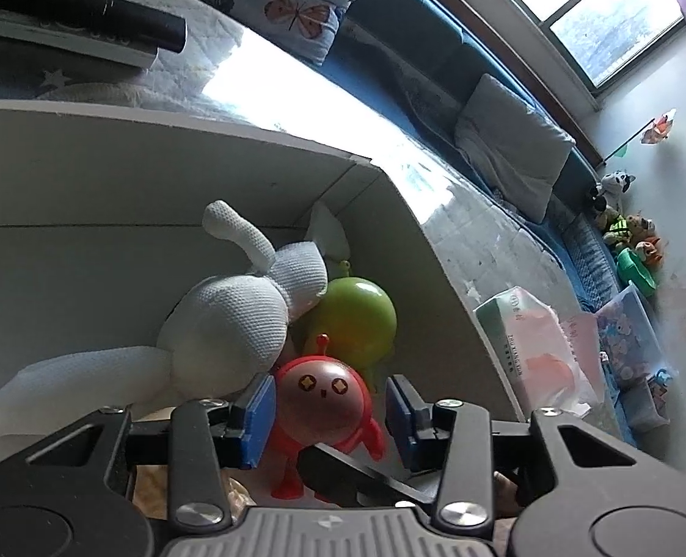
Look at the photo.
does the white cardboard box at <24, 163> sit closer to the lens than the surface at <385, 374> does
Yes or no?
yes
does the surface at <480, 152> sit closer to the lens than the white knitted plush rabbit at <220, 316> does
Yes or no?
no
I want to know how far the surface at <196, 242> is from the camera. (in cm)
23.6 cm
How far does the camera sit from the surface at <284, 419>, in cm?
17.5 cm
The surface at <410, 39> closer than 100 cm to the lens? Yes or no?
no
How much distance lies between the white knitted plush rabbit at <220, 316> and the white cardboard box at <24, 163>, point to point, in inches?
3.9 in
